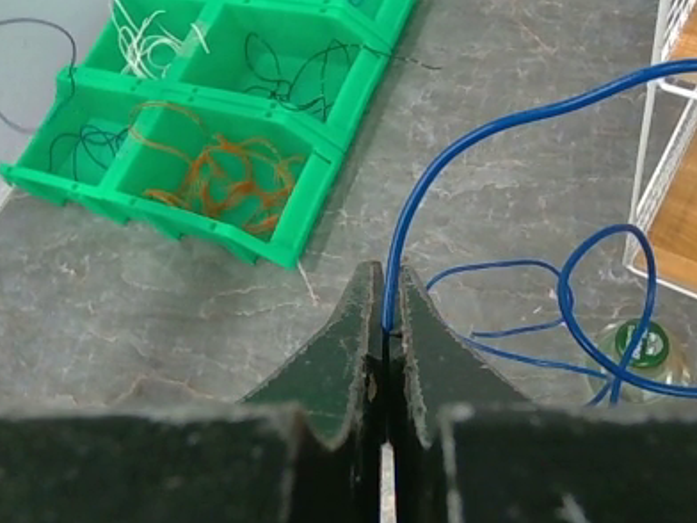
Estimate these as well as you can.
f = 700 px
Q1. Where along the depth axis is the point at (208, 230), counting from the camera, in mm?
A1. 590

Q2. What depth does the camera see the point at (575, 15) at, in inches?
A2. 25.6

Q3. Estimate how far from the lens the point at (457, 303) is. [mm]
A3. 576

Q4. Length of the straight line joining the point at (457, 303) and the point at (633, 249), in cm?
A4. 14.7

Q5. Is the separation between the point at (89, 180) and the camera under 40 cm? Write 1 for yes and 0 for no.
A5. 0

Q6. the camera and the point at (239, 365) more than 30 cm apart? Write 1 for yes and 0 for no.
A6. 1

